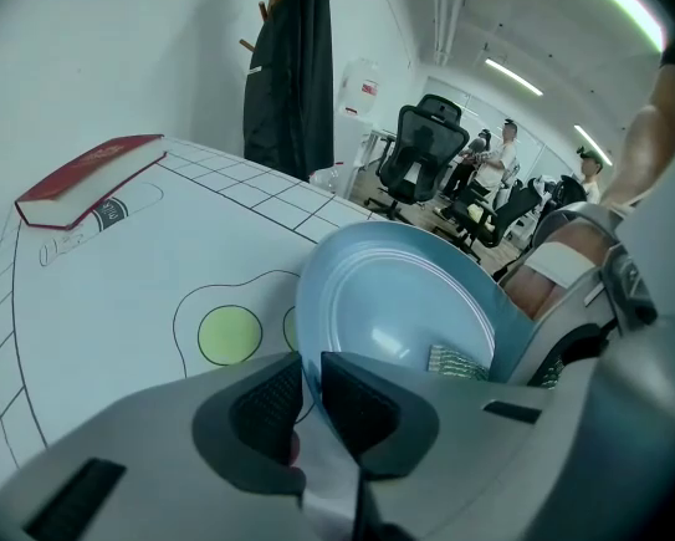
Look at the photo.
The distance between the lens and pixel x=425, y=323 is one hundred seventy-one millimetres.
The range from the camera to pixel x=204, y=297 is one hundred twenty-seven millimetres.
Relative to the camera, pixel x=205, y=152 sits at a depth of three hundred twelve millimetres.
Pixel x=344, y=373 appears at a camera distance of eighty-four millimetres.
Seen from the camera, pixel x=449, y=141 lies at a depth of one thousand thirty-two millimetres.
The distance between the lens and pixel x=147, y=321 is ninety-six millimetres.
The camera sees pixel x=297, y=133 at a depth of four hundred seventy-nine millimetres.
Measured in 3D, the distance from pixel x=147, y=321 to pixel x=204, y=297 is forty-nine millimetres.
